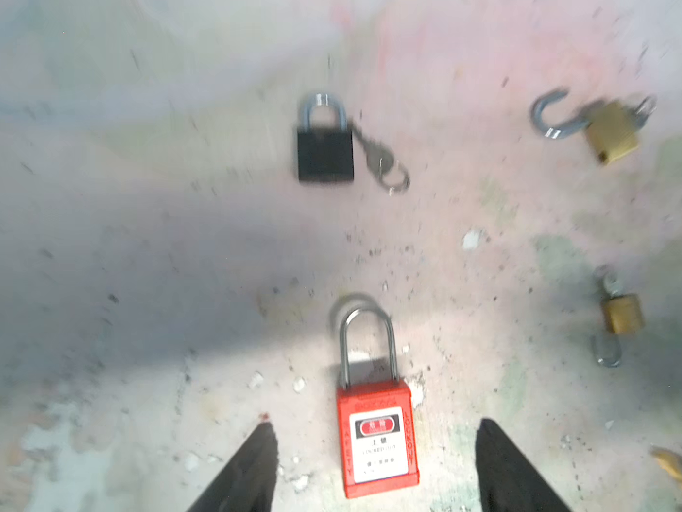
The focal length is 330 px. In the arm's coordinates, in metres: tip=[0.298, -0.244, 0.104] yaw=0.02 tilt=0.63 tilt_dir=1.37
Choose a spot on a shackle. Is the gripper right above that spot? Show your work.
Shackle: at (367, 306)
Going straight down, the gripper lands at: (343, 370)
Offset right in the image ≈ 0.014 m
Offset up in the image ≈ 0.033 m
Image right, in the arm's axes = (cos(yaw), sin(yaw)) = (cos(0.02), sin(0.02)) = (1.000, 0.020)
Image up, in the arm's axes = (-sin(yaw), cos(yaw)) = (-0.020, 1.000)
Move = offset right × image right + offset up × image up = 0.014 × (1.000, 0.020) + 0.033 × (-0.020, 1.000) = (0.013, 0.033) m
New position = tip + move = (0.298, -0.244) + (0.013, 0.033) = (0.311, -0.211) m
Length of the move = √(0.013² + 0.033²) = 0.035 m
Lined up (within 0.02 m)? 0.035 ≥ 0.02, so no
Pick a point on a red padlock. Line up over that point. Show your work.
Red padlock: at (374, 407)
Going straight down, the gripper lands at: (343, 370)
Offset right in the image ≈ 0.014 m
Offset up in the image ≈ -0.014 m
Image right, in the arm's axes = (cos(yaw), sin(yaw)) = (cos(0.02), sin(0.02)) = (1.000, 0.020)
Image up, in the arm's axes = (-sin(yaw), cos(yaw)) = (-0.020, 1.000)
Move = offset right × image right + offset up × image up = 0.014 × (1.000, 0.020) + (-0.014) × (-0.020, 1.000) = (0.014, -0.014) m
New position = tip + move = (0.298, -0.244) + (0.014, -0.014) = (0.312, -0.258) m
Length of the move = √(0.014² + (-0.014)²) = 0.01980 m
Lined up already (within 0.02 m)? 0.01980 < 0.02, so yes
